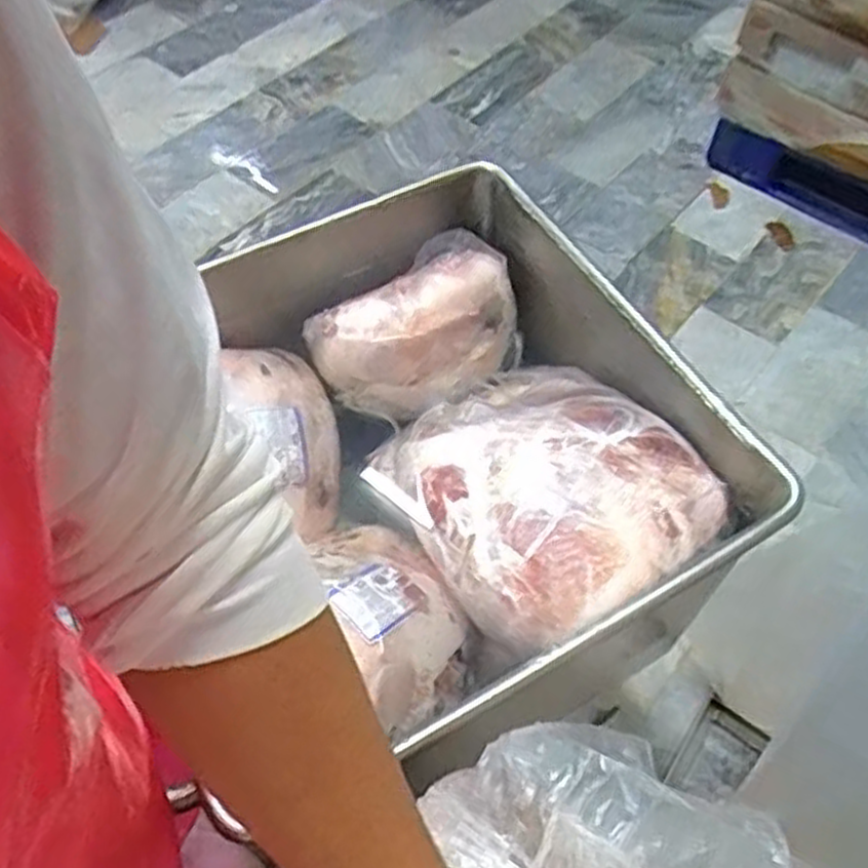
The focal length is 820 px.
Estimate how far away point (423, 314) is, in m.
1.067
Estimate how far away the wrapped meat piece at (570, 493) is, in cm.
99.1
